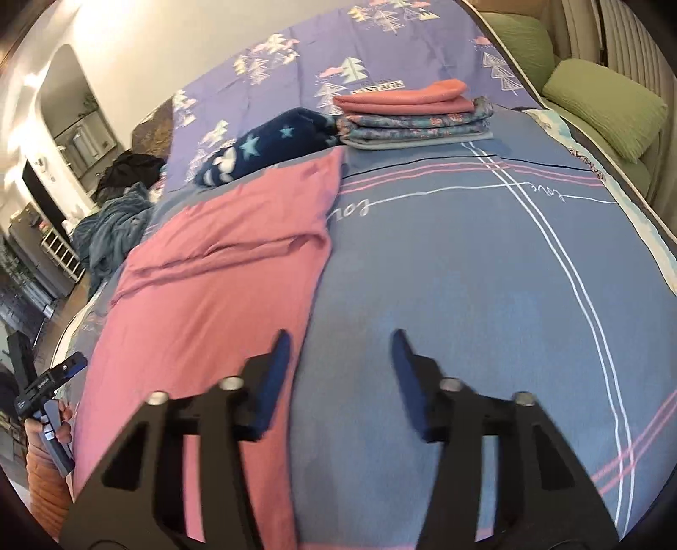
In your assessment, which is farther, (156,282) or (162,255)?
(162,255)

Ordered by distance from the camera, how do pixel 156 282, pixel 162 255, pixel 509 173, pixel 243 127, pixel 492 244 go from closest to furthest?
pixel 492 244
pixel 509 173
pixel 156 282
pixel 162 255
pixel 243 127

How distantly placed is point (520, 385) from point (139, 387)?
12.46 inches

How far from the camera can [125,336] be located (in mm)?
246

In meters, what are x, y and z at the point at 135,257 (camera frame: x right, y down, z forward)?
(-0.390, -0.020, 0.385)

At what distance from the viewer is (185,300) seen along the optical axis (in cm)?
24.5

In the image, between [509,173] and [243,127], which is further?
[243,127]

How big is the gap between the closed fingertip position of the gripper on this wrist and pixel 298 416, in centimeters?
6.1

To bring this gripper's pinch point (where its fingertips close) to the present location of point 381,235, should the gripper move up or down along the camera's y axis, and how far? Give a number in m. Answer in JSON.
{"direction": "up", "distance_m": 0.065}

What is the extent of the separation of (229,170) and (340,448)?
559mm

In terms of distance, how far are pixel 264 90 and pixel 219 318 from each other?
982 millimetres

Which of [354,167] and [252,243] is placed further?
[354,167]

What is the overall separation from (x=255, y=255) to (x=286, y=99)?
77.6cm

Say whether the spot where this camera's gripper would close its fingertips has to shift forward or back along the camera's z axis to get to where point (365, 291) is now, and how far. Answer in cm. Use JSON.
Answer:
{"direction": "forward", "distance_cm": 5.9}

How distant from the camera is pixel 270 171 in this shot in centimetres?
38.9

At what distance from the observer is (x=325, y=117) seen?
476 mm

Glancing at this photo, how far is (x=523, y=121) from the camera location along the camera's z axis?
0.36 metres

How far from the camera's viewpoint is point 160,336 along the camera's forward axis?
22.2cm

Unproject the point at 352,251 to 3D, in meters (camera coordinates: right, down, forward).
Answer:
(0.011, -0.015, 0.219)

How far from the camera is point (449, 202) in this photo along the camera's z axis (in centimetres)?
22.6

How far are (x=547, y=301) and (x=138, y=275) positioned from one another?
1.694 feet

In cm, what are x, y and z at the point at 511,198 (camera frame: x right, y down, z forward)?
(17.3, -7.0, 21.4)

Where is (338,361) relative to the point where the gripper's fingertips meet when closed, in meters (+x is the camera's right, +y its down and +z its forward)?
(-0.001, 0.023, 0.029)

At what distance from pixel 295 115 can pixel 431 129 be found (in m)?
0.26

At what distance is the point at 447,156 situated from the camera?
0.29 m

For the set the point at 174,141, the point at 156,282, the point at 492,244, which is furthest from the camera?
the point at 174,141

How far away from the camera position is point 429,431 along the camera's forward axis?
0.06 m
